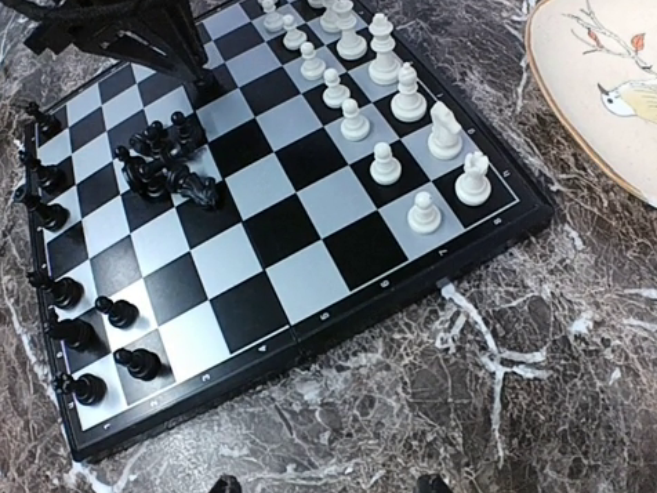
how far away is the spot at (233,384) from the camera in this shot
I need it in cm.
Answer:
21.5 cm
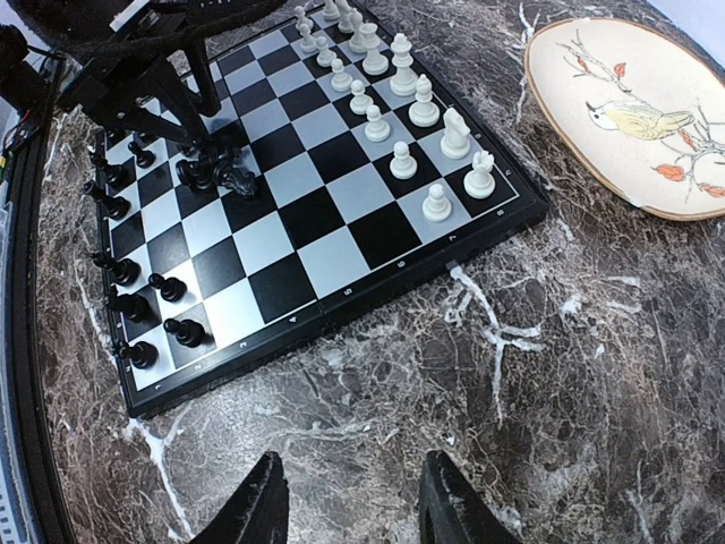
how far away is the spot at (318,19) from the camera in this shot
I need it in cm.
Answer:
30.0 cm
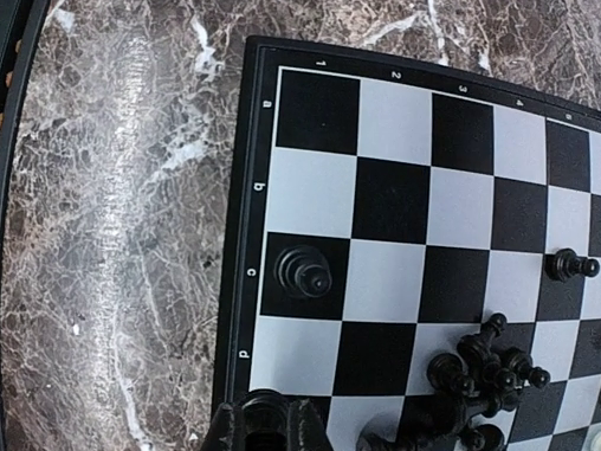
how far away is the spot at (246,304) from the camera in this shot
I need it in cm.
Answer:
14.8 cm
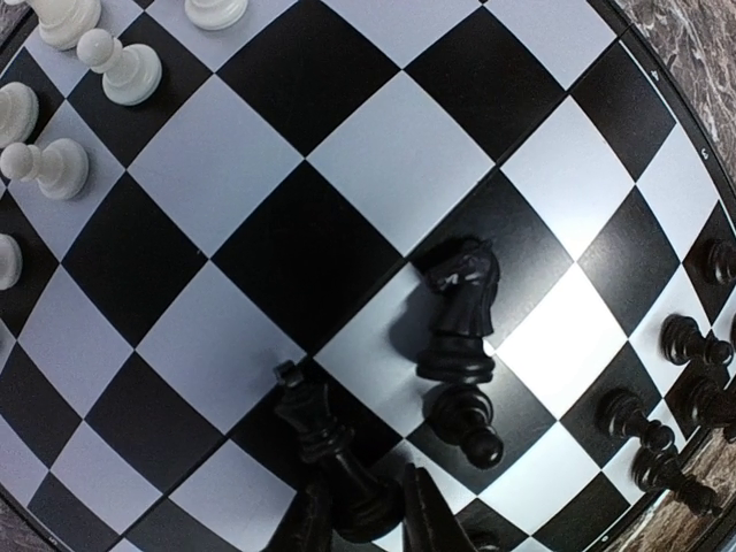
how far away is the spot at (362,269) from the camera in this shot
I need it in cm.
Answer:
8.9 cm
